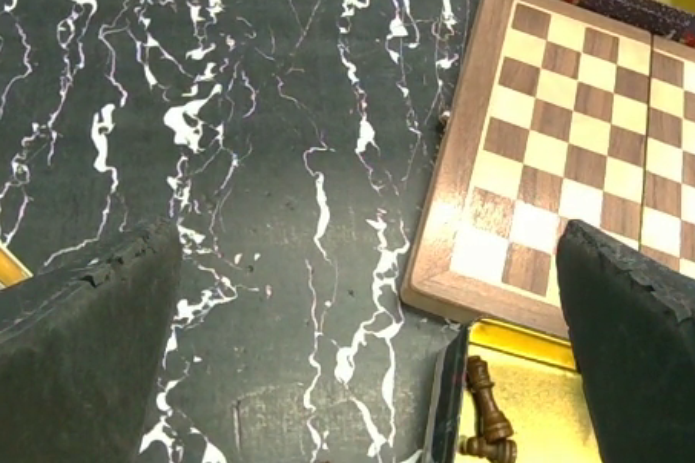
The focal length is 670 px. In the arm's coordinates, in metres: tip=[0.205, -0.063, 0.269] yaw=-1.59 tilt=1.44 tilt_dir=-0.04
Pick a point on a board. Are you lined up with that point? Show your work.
Board: at (599, 120)
Where the gripper would land if lowered vertically: (278, 430)
Offset right in the image: about 0.217 m
Offset up in the image: about 0.218 m
Image right, in the arm's axes = (cos(yaw), sin(yaw)) = (cos(-1.59), sin(-1.59)) = (-0.019, -1.000)
Image up, in the arm's axes = (-sin(yaw), cos(yaw)) = (1.000, -0.019)
Move = offset right * image right + offset up * image up = 0.217 * (-0.019, -1.000) + 0.218 * (1.000, -0.019) = (0.214, -0.221) m
Target = tip + move = (0.205, -0.063) + (0.214, -0.221) = (0.419, -0.284) m
Length of the move = sqrt(0.214^2 + (-0.221)^2) = 0.308 m
Lined up (within 0.02 m)? 0.308 >= 0.02, so no
